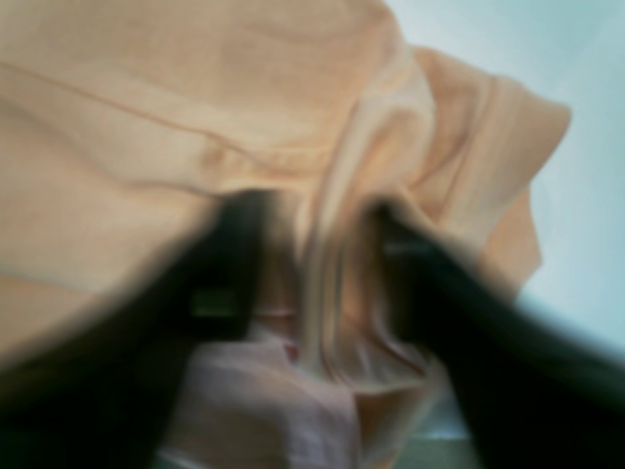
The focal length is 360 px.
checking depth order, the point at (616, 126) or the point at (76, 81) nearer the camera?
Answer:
the point at (76, 81)
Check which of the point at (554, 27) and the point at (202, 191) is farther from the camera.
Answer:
the point at (554, 27)
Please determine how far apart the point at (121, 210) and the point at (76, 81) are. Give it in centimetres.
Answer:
4.3 centimetres
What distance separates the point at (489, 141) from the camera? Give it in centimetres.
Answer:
12.7 centimetres
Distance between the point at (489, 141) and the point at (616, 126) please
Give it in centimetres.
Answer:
7.8 centimetres
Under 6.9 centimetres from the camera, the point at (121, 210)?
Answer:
no
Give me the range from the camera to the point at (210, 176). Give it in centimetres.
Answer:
11.9 centimetres
